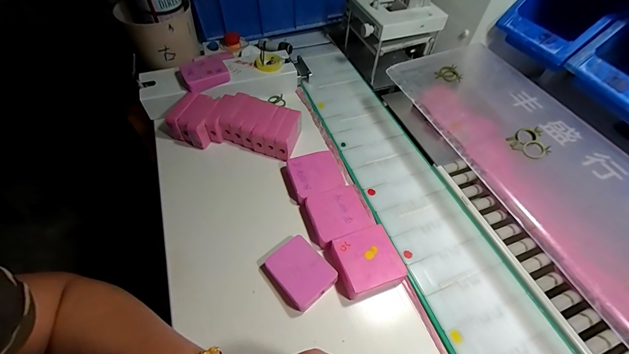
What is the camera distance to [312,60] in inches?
23.28

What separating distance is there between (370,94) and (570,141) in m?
0.30

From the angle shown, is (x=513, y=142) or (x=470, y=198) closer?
(x=513, y=142)

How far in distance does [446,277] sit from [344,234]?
0.13 metres

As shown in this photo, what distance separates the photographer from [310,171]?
1.341 ft

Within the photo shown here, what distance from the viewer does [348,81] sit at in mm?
554

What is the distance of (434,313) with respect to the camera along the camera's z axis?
12.57 inches

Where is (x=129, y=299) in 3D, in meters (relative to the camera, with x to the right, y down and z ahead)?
(-0.180, 0.120, 0.284)

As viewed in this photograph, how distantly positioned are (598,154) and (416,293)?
259mm

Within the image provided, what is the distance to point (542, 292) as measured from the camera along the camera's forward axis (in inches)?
13.61

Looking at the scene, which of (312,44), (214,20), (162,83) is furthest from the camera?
(312,44)

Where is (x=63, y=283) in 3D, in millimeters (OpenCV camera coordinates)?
(-237, 101, 275)

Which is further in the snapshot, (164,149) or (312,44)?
(312,44)

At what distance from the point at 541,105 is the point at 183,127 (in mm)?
493

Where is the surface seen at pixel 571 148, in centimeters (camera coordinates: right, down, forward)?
(29.6, -3.3, 33.6)

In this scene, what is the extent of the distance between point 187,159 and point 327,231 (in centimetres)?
25.7

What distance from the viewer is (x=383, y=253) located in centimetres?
33.7

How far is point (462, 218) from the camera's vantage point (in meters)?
0.39

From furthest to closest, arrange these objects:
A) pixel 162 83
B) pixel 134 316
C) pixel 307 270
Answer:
pixel 162 83 → pixel 307 270 → pixel 134 316

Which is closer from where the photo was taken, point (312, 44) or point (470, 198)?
point (470, 198)

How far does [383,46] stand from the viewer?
51.1 cm

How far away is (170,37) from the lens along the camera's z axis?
456 mm

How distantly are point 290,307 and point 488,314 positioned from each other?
0.21 m
